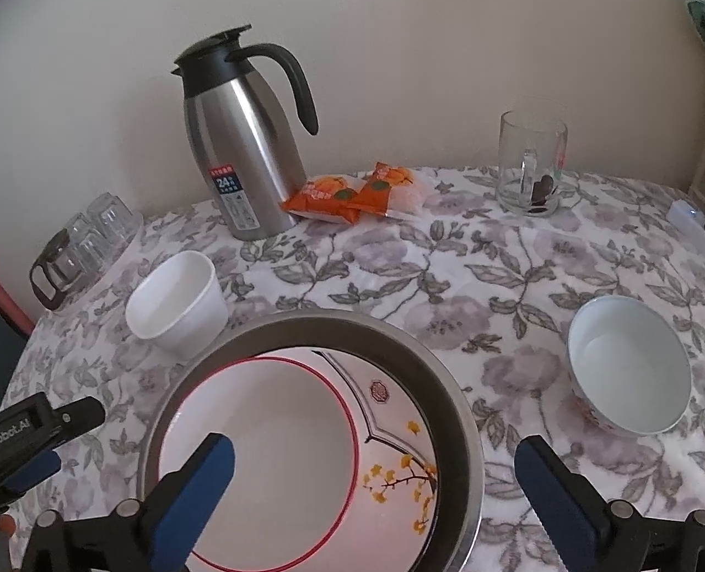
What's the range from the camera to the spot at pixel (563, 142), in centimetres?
30.1cm

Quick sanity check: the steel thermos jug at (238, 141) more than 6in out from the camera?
yes

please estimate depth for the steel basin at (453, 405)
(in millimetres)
174mm

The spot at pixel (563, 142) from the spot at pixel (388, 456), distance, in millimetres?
361mm

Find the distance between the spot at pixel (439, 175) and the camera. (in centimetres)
46.0cm

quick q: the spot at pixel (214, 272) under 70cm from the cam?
yes

